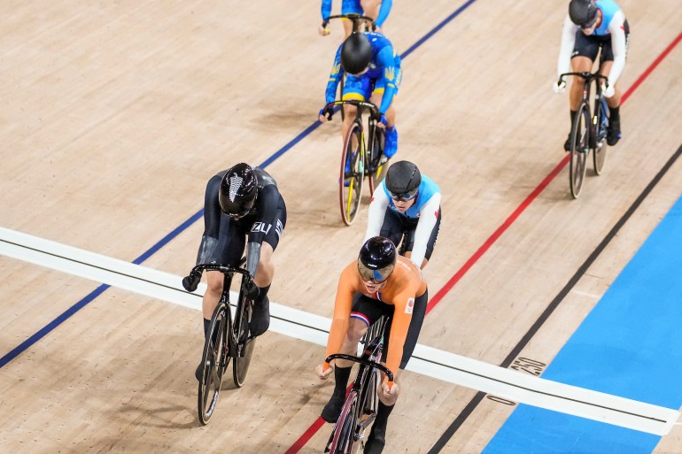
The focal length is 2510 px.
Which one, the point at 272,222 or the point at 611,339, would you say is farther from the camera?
the point at 611,339

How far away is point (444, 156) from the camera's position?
1725cm

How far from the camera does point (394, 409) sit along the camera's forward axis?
12672mm

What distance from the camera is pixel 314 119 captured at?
18.0 m

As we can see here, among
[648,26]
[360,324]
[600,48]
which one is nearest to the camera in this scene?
[360,324]

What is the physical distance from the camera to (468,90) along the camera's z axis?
18.9 m

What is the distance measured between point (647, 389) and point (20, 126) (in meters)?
5.71

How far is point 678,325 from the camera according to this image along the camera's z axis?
1424cm

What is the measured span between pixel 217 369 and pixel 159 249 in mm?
2816

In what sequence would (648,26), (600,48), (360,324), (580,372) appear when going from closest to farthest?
(360,324)
(580,372)
(600,48)
(648,26)

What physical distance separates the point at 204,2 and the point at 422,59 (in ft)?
7.43

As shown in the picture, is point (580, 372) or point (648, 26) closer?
point (580, 372)

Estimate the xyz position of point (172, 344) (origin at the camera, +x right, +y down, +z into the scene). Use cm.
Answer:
(-89, 62, 1329)

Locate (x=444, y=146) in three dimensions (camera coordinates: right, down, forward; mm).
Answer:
(718, -561, 17466)

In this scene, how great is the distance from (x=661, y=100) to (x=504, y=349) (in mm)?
5829

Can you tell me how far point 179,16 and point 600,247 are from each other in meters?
6.00

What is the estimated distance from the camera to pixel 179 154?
16816 millimetres

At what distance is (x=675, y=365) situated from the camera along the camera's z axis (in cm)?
1356

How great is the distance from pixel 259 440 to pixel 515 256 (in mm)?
3572

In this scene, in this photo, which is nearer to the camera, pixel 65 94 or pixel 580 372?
pixel 580 372

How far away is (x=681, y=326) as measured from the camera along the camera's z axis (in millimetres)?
14221

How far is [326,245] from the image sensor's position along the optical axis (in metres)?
15.2

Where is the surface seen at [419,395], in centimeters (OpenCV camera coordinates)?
(40, 86, 1288)
